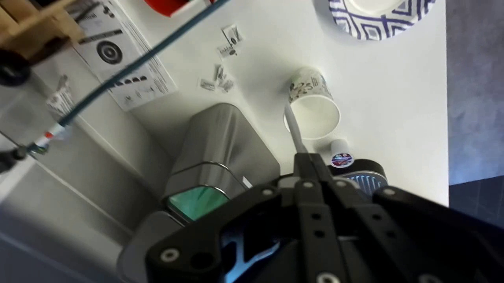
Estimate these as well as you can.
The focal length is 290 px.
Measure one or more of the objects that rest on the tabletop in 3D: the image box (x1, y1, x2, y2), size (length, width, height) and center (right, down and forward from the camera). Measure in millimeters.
paper cup: [289, 67, 341, 140], [88, 74, 112], [105, -73, 497] mm

